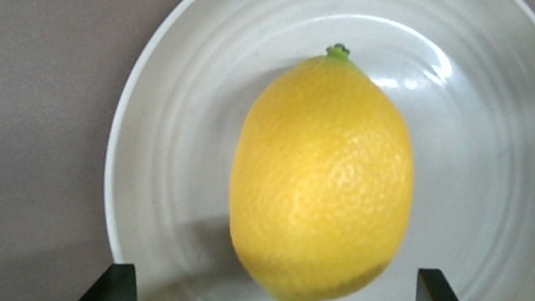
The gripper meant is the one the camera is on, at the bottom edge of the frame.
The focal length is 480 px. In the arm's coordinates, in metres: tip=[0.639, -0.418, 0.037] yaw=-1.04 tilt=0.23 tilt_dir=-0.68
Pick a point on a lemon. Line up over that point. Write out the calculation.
Lemon: at (322, 177)
Going straight down, the gripper lands at: (277, 291)
Error right in the image ≈ 0.010 m
Error up in the image ≈ 0.043 m
Image right, in the arm's axes = (cos(yaw), sin(yaw)) = (cos(-1.04), sin(-1.04)) = (0.506, -0.862)
Image up, in the arm's axes = (-sin(yaw), cos(yaw)) = (0.862, 0.506)
Move = error right · image right + error up · image up = 0.010 · (0.506, -0.862) + 0.043 · (0.862, 0.506) = (0.042, 0.013) m
New position = tip + move = (0.639, -0.418) + (0.042, 0.013) = (0.681, -0.405) m
Length of the move = √(0.042² + 0.013²) = 0.044 m
Lined up to begin with (within 0.02 m)? 0.044 ≥ 0.02, so no
